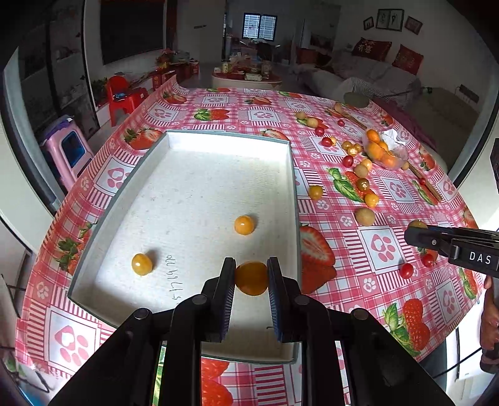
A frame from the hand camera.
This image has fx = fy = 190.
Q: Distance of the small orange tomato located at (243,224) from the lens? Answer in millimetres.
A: 199 millimetres
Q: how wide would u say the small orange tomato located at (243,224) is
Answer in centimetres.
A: 2.1 centimetres
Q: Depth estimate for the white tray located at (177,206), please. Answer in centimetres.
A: 22.6 centimetres
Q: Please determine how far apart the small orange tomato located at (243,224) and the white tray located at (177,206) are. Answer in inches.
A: 3.5 inches
